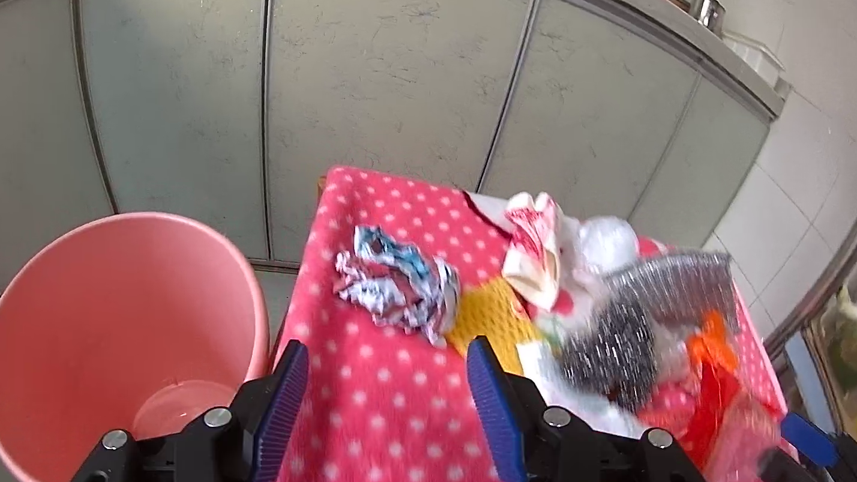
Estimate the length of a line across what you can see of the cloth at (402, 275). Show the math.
Real size ≈ 4.6 cm
Edges: (378, 325), (416, 248)
Apparent size = √((416 − 378)² + (325 − 248)²) = 86 px
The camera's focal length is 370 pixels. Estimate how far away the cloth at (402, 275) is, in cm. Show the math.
Distance = focal length × real size / apparent size = 370 × 4.6 / 86 = 19.8 cm
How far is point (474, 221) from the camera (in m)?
0.287
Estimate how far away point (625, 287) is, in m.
0.199
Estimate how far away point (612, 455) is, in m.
0.065
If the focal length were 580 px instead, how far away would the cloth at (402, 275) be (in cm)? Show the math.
Distance = focal length × real size / apparent size = 580 × 4.6 / 86 = 31.0 cm
